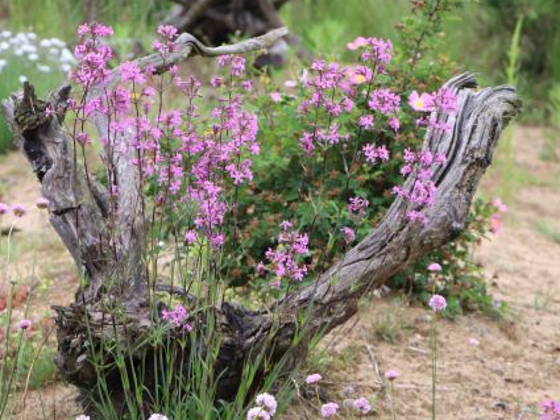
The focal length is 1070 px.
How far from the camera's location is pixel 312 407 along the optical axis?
3070 mm

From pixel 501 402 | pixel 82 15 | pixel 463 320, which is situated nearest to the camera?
pixel 501 402

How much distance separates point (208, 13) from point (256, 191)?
4335mm

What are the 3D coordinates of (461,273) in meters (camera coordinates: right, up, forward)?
(0.69, -0.24, 4.08)

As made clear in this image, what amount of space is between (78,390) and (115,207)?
0.52 m

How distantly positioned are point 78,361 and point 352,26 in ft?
19.8

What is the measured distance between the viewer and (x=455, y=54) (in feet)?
23.8

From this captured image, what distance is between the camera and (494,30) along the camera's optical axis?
783 cm

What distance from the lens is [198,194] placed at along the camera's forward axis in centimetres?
249

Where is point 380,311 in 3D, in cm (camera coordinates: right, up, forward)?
(36, -36, 384)

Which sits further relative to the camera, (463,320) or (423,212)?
(463,320)

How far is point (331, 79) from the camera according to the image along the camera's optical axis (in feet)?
8.44

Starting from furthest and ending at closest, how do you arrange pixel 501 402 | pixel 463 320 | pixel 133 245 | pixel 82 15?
1. pixel 82 15
2. pixel 463 320
3. pixel 501 402
4. pixel 133 245

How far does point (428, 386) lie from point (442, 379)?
0.09 metres

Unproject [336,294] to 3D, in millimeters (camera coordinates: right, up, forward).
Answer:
(144, -215, 2735)

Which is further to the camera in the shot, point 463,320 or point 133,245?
point 463,320

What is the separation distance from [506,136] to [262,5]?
2.74m

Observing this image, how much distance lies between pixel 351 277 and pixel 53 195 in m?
0.80

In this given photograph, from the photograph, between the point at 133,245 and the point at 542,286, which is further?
the point at 542,286

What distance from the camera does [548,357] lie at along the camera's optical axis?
381 centimetres

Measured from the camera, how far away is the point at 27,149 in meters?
2.86

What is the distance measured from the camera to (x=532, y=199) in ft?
19.9

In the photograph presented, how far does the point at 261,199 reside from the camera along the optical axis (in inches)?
145
